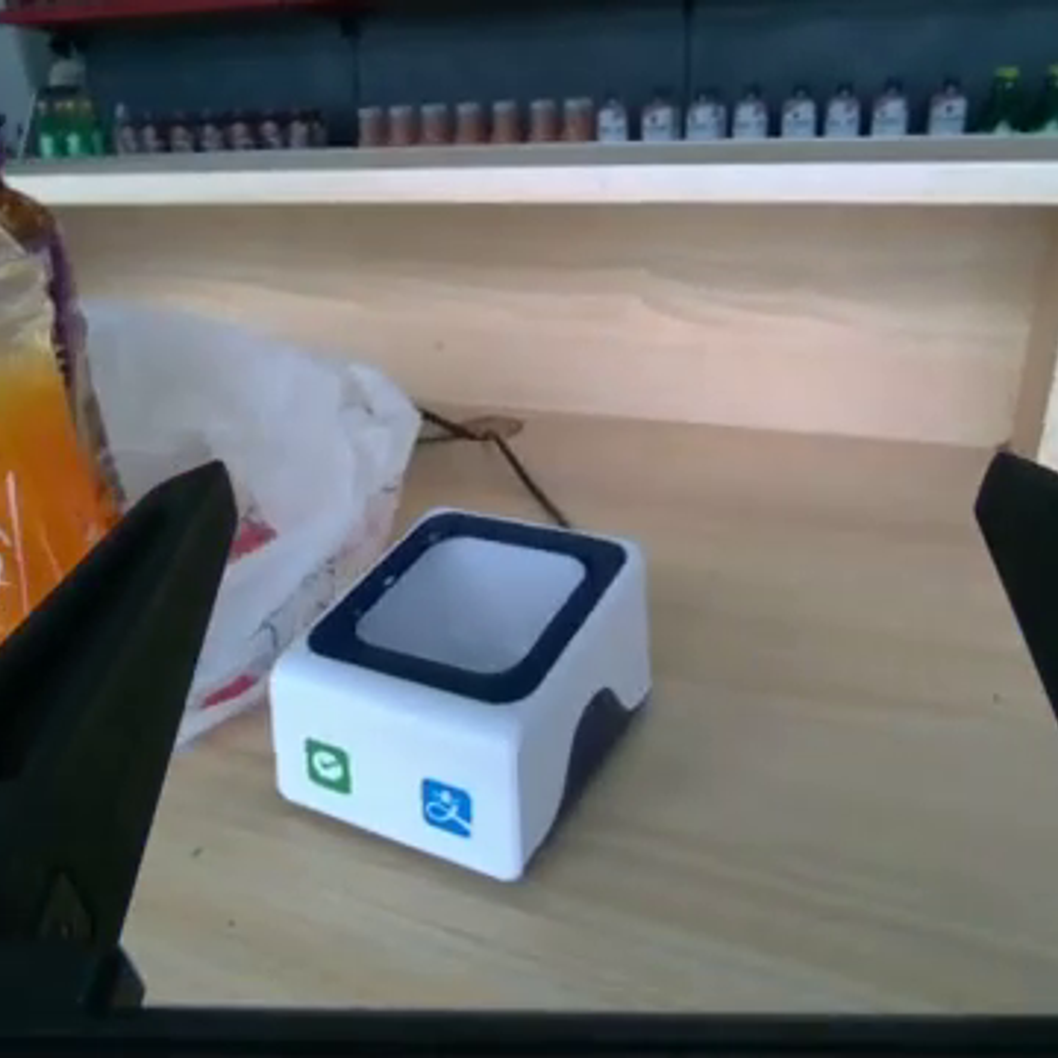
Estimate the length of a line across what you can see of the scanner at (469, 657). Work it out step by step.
Real span ≈ 12.6 cm
Opposite edges: (401, 841), (521, 522)
Span in the image = √((521 - 401)² + (841 - 522)²) = 341 px
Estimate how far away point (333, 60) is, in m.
2.012
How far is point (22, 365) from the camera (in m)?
0.377
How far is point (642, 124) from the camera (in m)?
1.891
